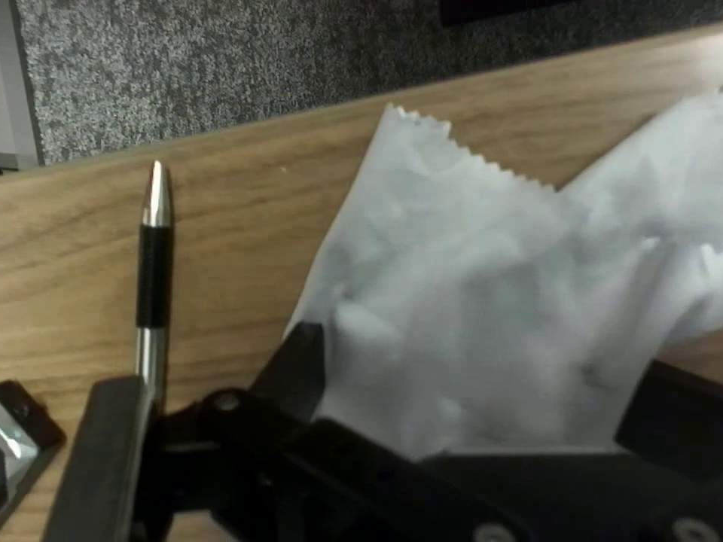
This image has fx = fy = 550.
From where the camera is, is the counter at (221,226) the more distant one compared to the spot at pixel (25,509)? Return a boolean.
false
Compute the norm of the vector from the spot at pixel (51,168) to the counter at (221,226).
7 cm
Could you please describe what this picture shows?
A crumpled, whitish sheet with a jagged edge and a silver and black pen lie on a wood-grain surface, with dark gripper parts in the foreground and grey carpet beyond.
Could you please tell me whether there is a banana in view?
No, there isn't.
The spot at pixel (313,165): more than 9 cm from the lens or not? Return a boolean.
true
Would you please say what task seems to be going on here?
The gripper seems to be reaching for or handling a crumpled whitish sheet, though the exact task isn't certain.
